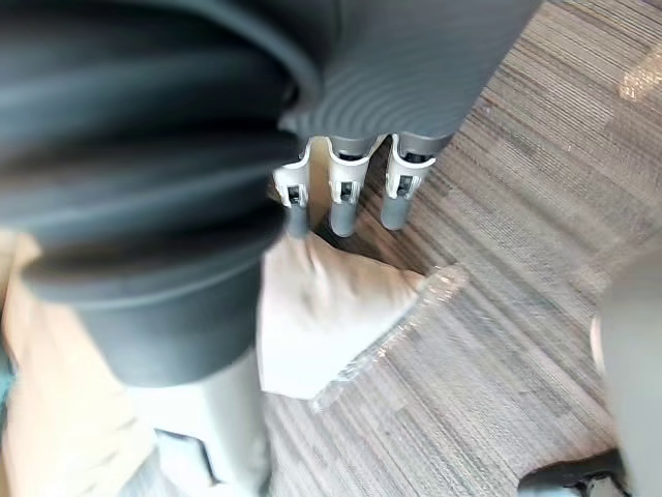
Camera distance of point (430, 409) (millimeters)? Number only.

579

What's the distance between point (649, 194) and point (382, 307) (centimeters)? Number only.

38.7

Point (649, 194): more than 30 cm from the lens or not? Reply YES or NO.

YES

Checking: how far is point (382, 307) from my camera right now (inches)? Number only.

19.8

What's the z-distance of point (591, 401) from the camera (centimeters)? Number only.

44.8

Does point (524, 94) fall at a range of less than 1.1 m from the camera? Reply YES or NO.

YES

